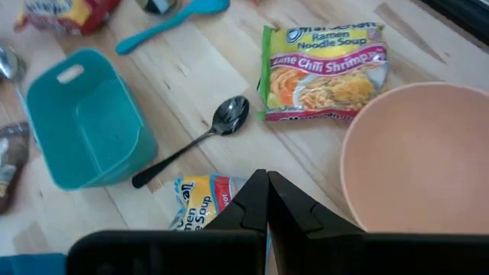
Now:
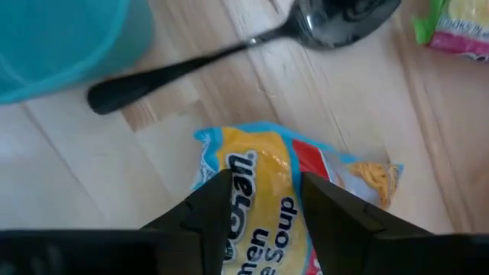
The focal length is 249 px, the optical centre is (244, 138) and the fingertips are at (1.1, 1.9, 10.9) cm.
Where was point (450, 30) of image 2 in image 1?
[270, 112]
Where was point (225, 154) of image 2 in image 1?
[181, 184]
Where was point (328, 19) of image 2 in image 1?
[221, 122]
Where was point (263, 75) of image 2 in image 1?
[206, 152]
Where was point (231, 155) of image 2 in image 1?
[183, 184]
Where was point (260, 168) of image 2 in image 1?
[196, 187]
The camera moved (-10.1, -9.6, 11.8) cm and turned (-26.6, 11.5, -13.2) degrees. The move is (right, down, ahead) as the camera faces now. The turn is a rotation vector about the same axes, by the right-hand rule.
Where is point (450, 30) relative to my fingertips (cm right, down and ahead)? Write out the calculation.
In image 1: (270, 112)
Lens distortion: small
Without the rotation = (270, 112) rotated by (26.6, -11.5, 13.2) degrees = (241, -18)
Disparity in x = 241 - 450 = -209 px
Pixels from centre = 241 - 244 = -3 px
Depth = (focal length * move right - pixels from centre * move ahead) / disparity = (249 * (-10.1) - (-3) * 11.8) / (-209) = (-2514.9 - (-35.4)) / (-209) = -2479.5 / (-209) = 11.9 cm
Right of the camera = (x - centre x) * depth / focal length = (450 - 244) * 11.9 / 249 = 9.8 cm
Down from the camera = (y - centre y) * depth / focal length = (30 - 138) * 11.9 / 249 = -5.2 cm
Offset = (right, down, depth) - fingertips = (9.8, -5.2, 11.9) - (1.1, 1.9, 10.9) = (8.7, -7.1, 1.0) cm
Between the fingers? no
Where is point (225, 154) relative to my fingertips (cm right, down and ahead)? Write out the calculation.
In image 1: (181, 184)
Lens distortion: small
Without the rotation = (181, 184) rotated by (26.6, -11.5, 13.2) degrees = (124, 41)
Disparity in y = 41 - 154 = -113 px
Pixels from centre = 41 - 138 = -97 px
Depth = (focal length * move down - pixels from centre * move ahead) / disparity = (249 * (-9.6) - (-97) * 11.8) / (-113) = (-2390.4 - (-1144.6)) / (-113) = -1245.8 / (-113) = 11.0 cm
Right of the camera = (x - centre x) * depth / focal length = (225 - 244) * 11.0 / 249 = -0.8 cm
Down from the camera = (y - centre y) * depth / focal length = (154 - 138) * 11.0 / 249 = 0.7 cm
Offset = (right, down, depth) - fingertips = (-0.8, 0.7, 11.0) - (1.1, 1.9, 10.9) = (-1.9, -1.2, 0.1) cm
Between the fingers? maybe
